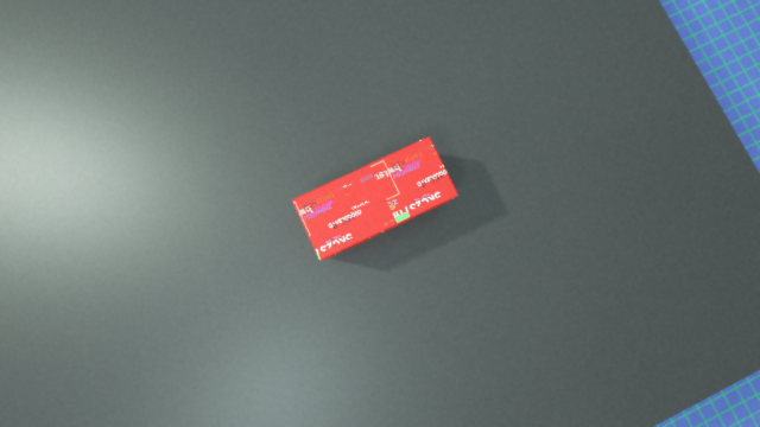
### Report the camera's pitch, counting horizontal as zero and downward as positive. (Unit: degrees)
85

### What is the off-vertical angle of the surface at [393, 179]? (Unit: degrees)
90

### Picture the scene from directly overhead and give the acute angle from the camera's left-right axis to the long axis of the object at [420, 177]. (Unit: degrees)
25

